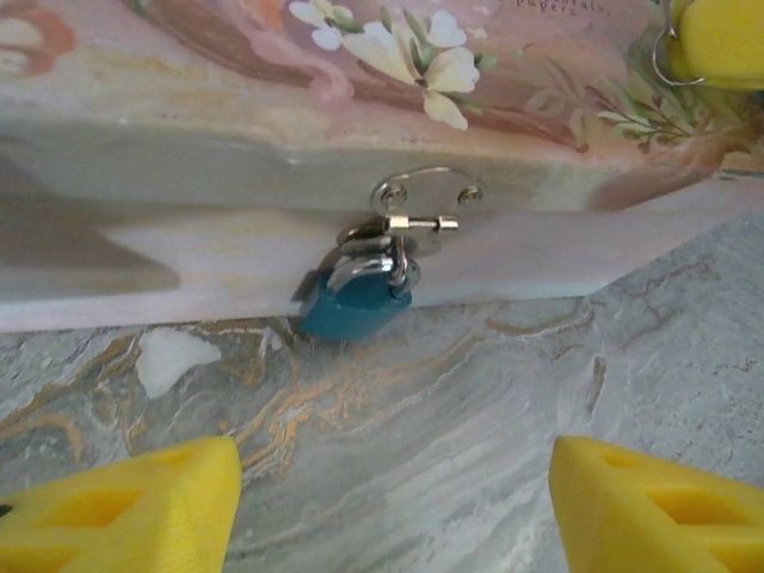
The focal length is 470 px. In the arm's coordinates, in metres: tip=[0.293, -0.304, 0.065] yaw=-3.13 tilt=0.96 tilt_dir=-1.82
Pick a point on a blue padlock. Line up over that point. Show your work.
Blue padlock: at (355, 307)
Where the gripper would land: (338, 481)
Gap right in the picture ≈ -0.007 m (measured in the arm's xy plane; from this camera angle, the point appears right of the landing spot)
Gap up in the picture ≈ 0.037 m
Picture right, in the arm's axes = (cos(yaw), sin(yaw)) = (cos(-3.13), sin(-3.13)) = (-1.000, -0.012)
Picture up, in the arm's axes = (-sin(yaw), cos(yaw)) = (0.012, -1.000)
Move = gap right · picture right + gap up · picture up = -0.007 · (-1.000, -0.012) + 0.037 · (0.012, -1.000) = (0.007, -0.037) m
Target = tip + move = (0.293, -0.304) + (0.007, -0.037) = (0.300, -0.341) m
Length of the move = √(0.007² + (-0.037)²) = 0.038 m
Lined up before the move (within 0.02 m)? 0.038 ≥ 0.02, so no
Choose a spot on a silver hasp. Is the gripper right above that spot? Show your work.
Silver hasp: at (427, 202)
Where the gripper would land: (338, 481)
Gap right in the picture ≈ -0.004 m
Gap up in the picture ≈ 0.043 m
Picture right, in the arm's axes = (cos(yaw), sin(yaw)) = (cos(-3.13), sin(-3.13)) = (-1.000, -0.012)
Picture up, in the arm's axes = (-sin(yaw), cos(yaw)) = (0.012, -1.000)
Move = gap right · picture right + gap up · picture up = -0.004 · (-1.000, -0.012) + 0.043 · (0.012, -1.000) = (0.005, -0.043) m
Target = tip + move = (0.293, -0.304) + (0.005, -0.043) = (0.298, -0.347) m
Length of the move = √(0.005² + (-0.043)²) = 0.043 m
Lined up (within 0.02 m)? 0.043 ≥ 0.02, so no
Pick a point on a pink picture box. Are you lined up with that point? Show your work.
Pink picture box: at (178, 133)
Where the gripper would land: (338, 481)
Gap right in the picture ≈ -0.046 m
Gap up in the picture ≈ 0.038 m
Picture right, in the arm's axes = (cos(yaw), sin(yaw)) = (cos(-3.13), sin(-3.13)) = (-1.000, -0.012)
Picture up, in the arm's axes = (-sin(yaw), cos(yaw)) = (0.012, -1.000)
Move = gap right · picture right + gap up · picture up = -0.046 · (-1.000, -0.012) + 0.038 · (0.012, -1.000) = (0.046, -0.037) m
Target = tip + move = (0.293, -0.304) + (0.046, -0.037) = (0.339, -0.341) m
Length of the move = √(0.046² + (-0.037)²) = 0.059 m
Lined up (within 0.02 m)? 0.059 ≥ 0.02, so no
